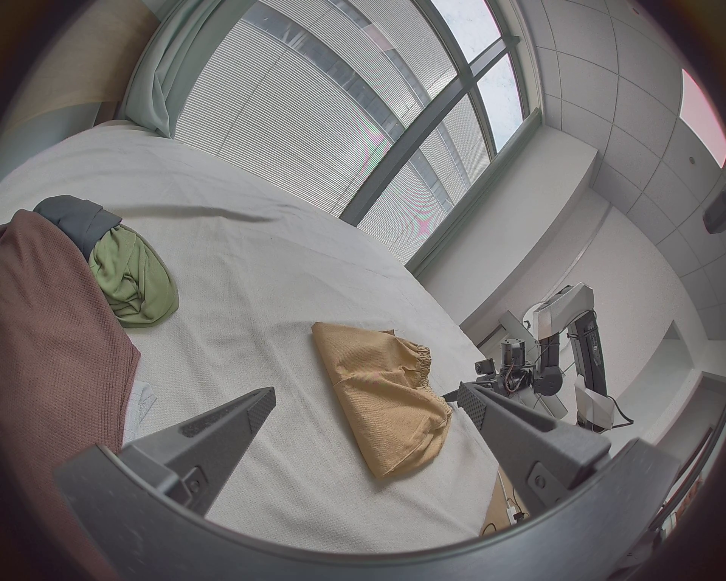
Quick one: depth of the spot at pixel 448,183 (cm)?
167.8
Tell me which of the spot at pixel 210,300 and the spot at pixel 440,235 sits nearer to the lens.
spot at pixel 210,300
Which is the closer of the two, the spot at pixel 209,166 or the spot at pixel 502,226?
spot at pixel 209,166
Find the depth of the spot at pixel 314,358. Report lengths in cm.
28.0
